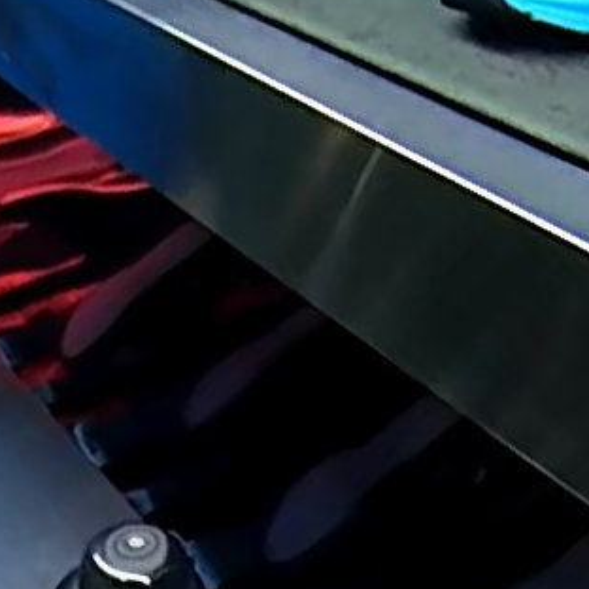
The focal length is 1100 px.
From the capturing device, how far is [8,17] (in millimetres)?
688

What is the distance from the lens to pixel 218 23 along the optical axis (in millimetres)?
542

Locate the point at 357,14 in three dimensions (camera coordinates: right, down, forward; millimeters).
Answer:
(32, -138, 564)

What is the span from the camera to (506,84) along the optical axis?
1.587ft

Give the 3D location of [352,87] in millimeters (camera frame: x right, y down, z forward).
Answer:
(24, -84, 465)

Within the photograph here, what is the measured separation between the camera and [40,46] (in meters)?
0.67

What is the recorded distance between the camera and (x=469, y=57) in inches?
20.22

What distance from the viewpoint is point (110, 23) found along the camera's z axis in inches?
23.45

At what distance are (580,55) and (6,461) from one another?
59.3 cm

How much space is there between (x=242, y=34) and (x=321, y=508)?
1.446 feet

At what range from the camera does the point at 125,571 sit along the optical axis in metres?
0.50

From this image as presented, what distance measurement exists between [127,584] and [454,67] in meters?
0.28

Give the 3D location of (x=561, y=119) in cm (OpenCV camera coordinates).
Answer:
(10.8, -6.9, 45.1)

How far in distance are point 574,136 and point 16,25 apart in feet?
1.26

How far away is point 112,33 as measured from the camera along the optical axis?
1.961 ft

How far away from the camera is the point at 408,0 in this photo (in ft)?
1.89
